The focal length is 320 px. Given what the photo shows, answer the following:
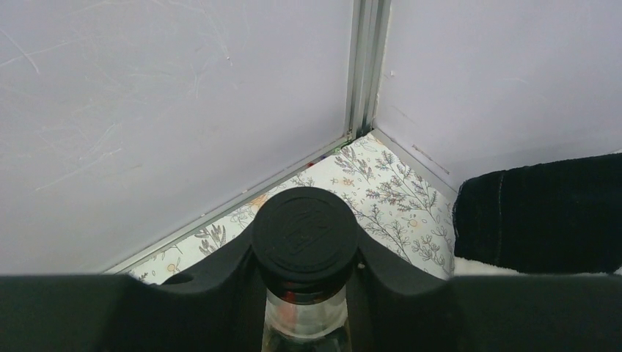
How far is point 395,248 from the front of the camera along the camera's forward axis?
351 millimetres

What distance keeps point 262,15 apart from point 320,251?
268 mm

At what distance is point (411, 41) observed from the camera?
1.166 feet

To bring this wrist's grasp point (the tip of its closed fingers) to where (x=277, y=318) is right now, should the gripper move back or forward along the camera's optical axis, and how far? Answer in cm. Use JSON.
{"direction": "back", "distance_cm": 3.7}

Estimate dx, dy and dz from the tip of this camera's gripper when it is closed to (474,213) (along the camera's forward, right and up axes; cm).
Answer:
(14.3, 15.3, -1.3)

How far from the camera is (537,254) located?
0.238 m

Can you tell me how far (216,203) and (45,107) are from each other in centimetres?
20.9

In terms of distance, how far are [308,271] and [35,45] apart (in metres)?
0.250

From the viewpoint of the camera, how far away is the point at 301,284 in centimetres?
8.9

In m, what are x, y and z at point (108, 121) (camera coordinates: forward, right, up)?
(0.272, -0.177, 0.051)

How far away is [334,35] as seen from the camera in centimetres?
35.8

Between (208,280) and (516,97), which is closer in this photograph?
(208,280)

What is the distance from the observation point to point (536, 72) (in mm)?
265

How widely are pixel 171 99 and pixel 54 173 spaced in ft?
0.389

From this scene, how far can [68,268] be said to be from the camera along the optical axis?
34.7 cm

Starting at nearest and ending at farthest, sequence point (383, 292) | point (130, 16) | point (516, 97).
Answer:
point (383, 292) < point (130, 16) < point (516, 97)

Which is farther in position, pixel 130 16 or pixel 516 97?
pixel 516 97

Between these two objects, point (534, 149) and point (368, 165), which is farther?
point (368, 165)

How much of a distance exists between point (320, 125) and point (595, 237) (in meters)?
0.324

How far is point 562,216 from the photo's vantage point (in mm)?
224

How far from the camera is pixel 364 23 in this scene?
0.360 metres

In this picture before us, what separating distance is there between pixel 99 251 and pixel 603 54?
50.4 cm

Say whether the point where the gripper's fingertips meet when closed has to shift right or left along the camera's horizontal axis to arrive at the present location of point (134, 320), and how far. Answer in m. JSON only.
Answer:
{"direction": "left", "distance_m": 0.019}

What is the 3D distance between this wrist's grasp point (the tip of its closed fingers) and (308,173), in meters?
0.271

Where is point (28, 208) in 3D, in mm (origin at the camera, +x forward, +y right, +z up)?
(280, -254, -26)

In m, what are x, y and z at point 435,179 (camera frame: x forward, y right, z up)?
(0.408, 0.159, 0.000)

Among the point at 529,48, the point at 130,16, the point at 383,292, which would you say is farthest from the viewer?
the point at 529,48
